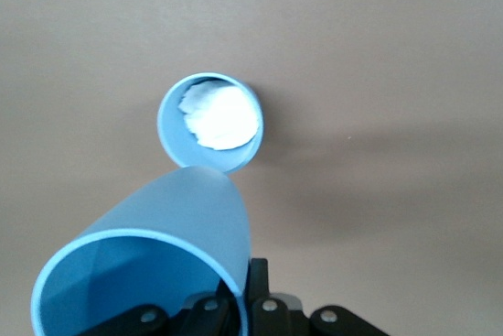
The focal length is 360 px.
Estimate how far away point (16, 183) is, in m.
0.391
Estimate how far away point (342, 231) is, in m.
0.395
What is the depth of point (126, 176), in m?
0.386
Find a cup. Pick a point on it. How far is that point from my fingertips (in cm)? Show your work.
Where the fingertips would meet: at (249, 279), depth ≈ 16.4 cm
Cup: at (89, 279), depth ≈ 15.7 cm
Ahead = object depth − fingertip depth = 15.7 − 16.4 = -0.7 cm
Right of the fingertips ≈ -7.1 cm
Down from the fingertips ≈ -0.2 cm
Distance = √(ahead² + right² + down²) = √((-0.7)² + (-7.1)² + (-0.2)²) = 7.1 cm
